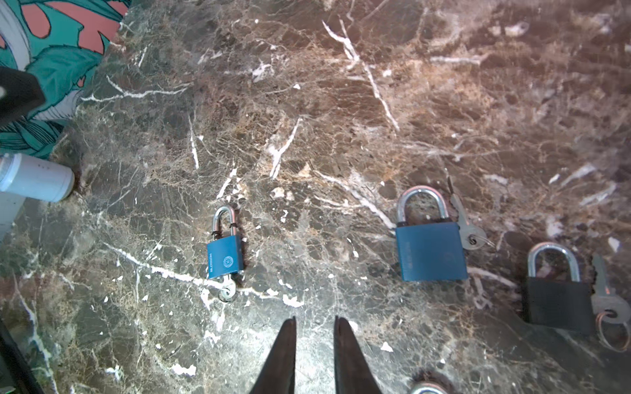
1. Is the arm lined up on the blue padlock near (431,252), give or take 3.8cm?
No.
2. Give me the side offset to the key near (467,223), measured from the fingertips. (Unit: cm)
Approximately 12.4cm right.
